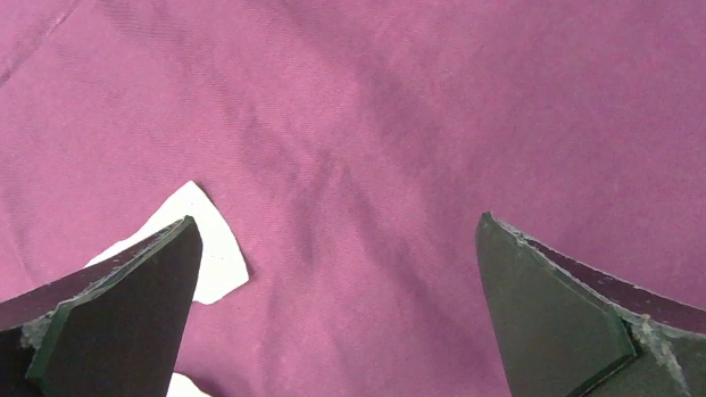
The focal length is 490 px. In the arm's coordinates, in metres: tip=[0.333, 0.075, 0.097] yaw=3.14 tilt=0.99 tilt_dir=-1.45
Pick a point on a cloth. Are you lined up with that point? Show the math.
Cloth: pixel (399, 66)
Going straight down, the gripper lands at: (370, 224)
Gap right in the picture ≈ 0.015 m
Gap up in the picture ≈ 0.076 m
Picture right, in the arm's axes = (cos(yaw), sin(yaw)) = (cos(3.14), sin(3.14)) = (-1.000, 0.002)
Picture up, in the arm's axes = (-sin(yaw), cos(yaw)) = (-0.002, -1.000)
Move = gap right · picture right + gap up · picture up = 0.015 · (-1.000, 0.002) + 0.076 · (-0.002, -1.000) = (-0.015, -0.076) m
New position = tip + move = (0.333, 0.075) + (-0.015, -0.076) = (0.318, -0.001) m
Length of the move = √((-0.015)² + (-0.076)²) = 0.077 m
Lined up (within 0.02 m)? 0.077 ≥ 0.02, so no
